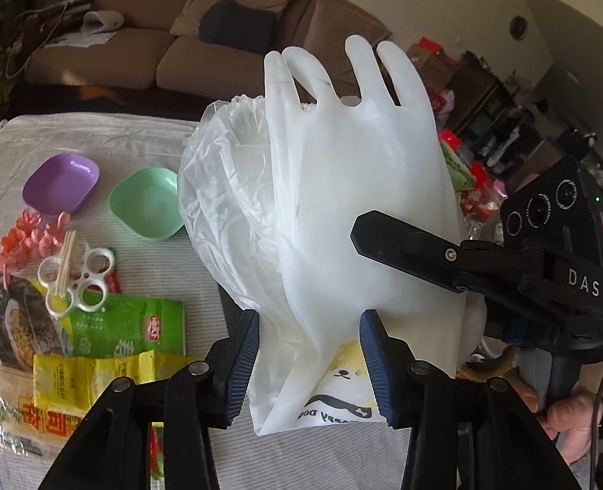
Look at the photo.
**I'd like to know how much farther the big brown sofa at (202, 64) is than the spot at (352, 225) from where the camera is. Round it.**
About 0.68 m

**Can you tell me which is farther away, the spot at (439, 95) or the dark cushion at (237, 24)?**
The spot at (439, 95)

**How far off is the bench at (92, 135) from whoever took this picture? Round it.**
About 0.38 m

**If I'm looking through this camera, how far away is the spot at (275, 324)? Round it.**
About 0.15 m

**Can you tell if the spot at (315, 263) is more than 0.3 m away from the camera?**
No

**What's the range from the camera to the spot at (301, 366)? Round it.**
About 0.14 m

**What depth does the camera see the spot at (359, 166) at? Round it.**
About 0.13 m

